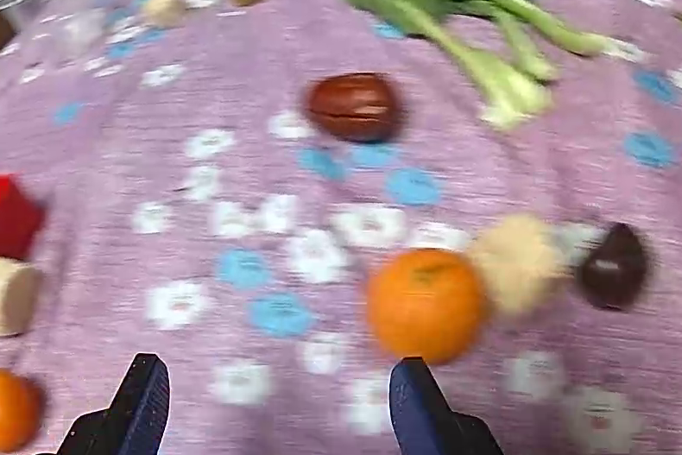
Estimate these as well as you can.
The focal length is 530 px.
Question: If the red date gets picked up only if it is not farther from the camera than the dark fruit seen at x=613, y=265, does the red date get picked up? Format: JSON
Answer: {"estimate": "no"}

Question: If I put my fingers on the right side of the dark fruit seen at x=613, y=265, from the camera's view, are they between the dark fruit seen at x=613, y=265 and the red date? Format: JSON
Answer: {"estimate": "no"}

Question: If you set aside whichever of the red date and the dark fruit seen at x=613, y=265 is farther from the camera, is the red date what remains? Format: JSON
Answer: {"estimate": "no"}

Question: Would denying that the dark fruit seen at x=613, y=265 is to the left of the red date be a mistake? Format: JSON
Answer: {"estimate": "no"}

